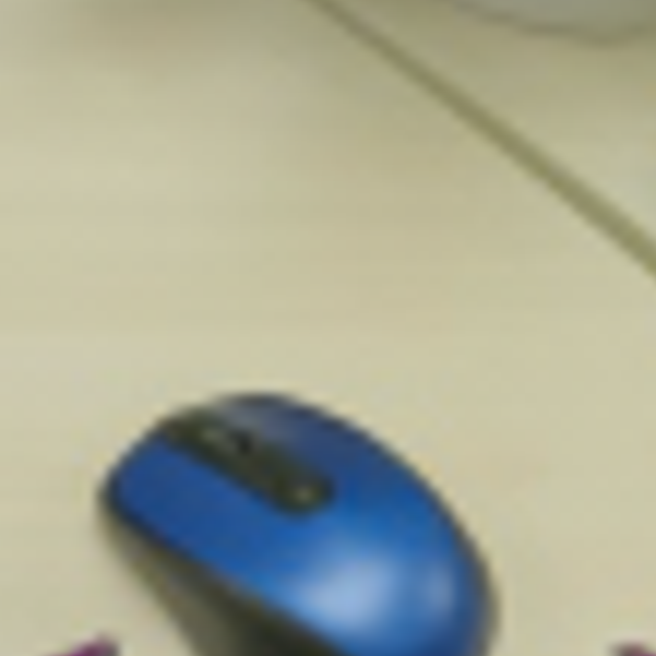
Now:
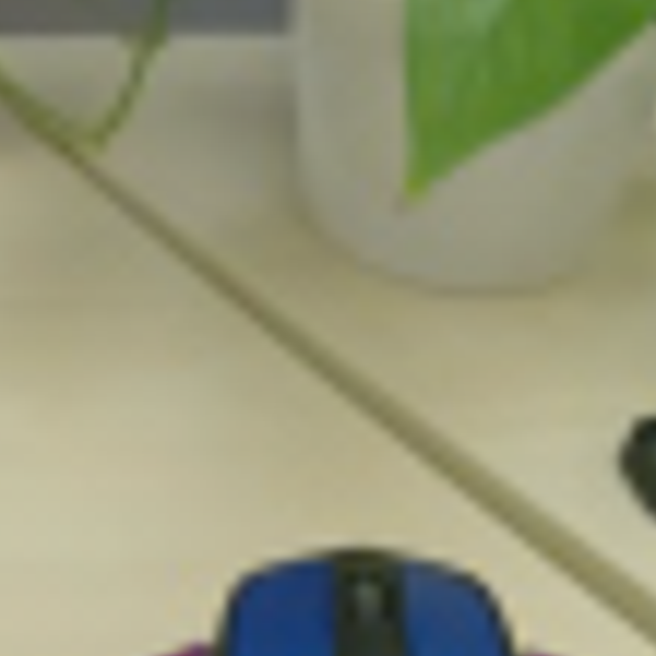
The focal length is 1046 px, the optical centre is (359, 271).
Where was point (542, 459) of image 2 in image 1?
[613, 164]
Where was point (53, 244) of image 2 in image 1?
out of view
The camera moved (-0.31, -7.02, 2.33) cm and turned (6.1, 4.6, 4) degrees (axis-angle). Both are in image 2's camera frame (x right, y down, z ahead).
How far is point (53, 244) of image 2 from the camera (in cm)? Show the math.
Match in image 1: out of view, so can't triangulate
Depth by eye ≈ 42.8 cm
